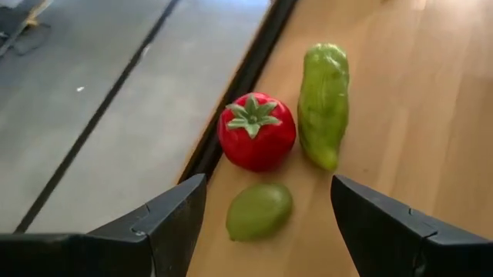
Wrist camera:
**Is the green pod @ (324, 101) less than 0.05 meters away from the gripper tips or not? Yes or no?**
no

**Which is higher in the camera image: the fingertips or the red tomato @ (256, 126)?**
the red tomato @ (256, 126)

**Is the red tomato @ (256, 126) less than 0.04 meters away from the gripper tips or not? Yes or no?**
no

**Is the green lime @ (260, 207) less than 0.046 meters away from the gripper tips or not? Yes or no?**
no

